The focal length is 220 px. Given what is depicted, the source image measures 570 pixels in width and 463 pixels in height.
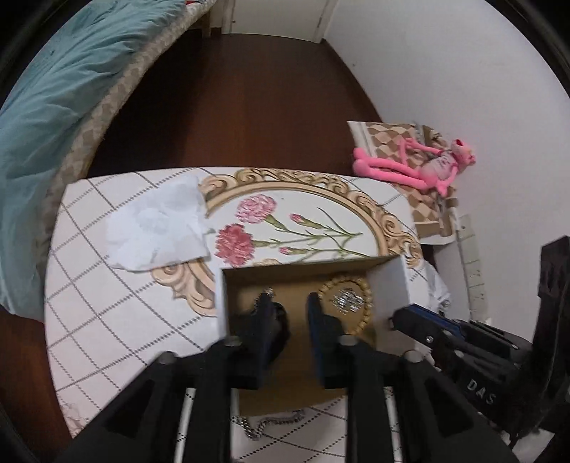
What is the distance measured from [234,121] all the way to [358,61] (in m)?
1.05

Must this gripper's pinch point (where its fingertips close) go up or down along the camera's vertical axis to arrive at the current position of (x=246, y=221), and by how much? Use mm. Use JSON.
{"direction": "up", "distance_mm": 58}

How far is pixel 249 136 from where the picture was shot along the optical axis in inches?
33.97

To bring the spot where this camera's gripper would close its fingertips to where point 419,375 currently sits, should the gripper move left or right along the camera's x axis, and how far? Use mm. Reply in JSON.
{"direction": "right", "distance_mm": 45}

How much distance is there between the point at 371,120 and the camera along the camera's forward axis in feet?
3.61

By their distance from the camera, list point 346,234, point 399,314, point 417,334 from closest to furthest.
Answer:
1. point 417,334
2. point 399,314
3. point 346,234

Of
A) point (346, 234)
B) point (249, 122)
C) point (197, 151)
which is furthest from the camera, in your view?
point (249, 122)

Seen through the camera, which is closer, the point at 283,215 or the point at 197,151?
the point at 283,215

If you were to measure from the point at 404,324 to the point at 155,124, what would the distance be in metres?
1.12

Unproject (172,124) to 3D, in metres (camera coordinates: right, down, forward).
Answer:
(-0.520, -0.539, 0.796)

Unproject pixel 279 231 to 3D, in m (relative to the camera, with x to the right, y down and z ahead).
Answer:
(-0.008, -0.012, 0.258)

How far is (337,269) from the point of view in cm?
22.7

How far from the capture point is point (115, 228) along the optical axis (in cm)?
20.5

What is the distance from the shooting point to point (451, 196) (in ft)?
2.10

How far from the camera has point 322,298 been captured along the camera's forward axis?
0.24 metres

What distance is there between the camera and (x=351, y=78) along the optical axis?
1.20m

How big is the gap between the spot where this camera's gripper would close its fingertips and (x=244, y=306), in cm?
10.3

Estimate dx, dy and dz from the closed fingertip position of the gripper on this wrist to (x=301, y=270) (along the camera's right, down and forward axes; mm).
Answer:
(14, -9, 69)

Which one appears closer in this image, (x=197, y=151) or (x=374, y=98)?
(x=197, y=151)

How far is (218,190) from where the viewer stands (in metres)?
0.26

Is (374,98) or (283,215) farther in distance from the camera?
(374,98)

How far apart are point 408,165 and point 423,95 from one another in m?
0.41

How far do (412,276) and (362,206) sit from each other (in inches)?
5.09

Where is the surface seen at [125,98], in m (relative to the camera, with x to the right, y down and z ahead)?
(-0.400, -0.356, 0.340)

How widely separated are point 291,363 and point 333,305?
0.265 feet

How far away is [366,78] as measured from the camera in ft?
3.46

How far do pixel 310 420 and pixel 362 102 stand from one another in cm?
153.5
